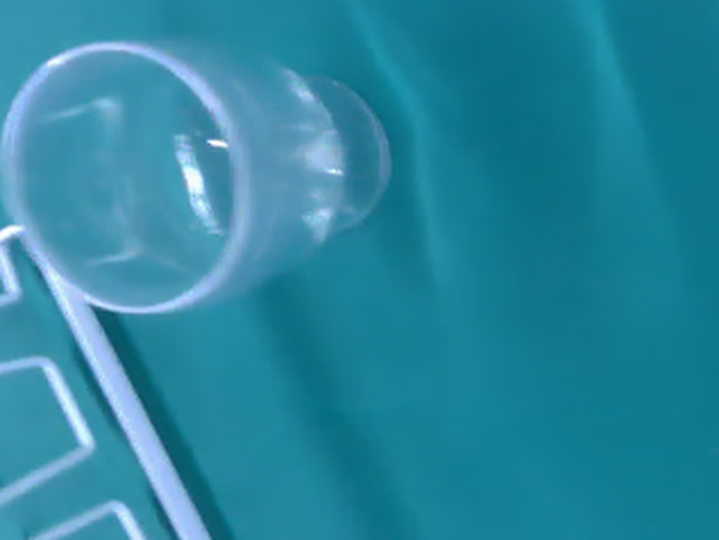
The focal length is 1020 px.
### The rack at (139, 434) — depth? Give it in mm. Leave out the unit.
483

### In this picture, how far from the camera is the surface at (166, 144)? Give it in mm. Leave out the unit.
456

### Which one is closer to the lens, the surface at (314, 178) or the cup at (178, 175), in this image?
surface at (314, 178)

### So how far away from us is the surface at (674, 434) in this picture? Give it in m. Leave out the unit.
0.40

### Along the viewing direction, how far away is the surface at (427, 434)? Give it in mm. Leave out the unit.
437

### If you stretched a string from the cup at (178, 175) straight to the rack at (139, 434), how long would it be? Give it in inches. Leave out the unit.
5

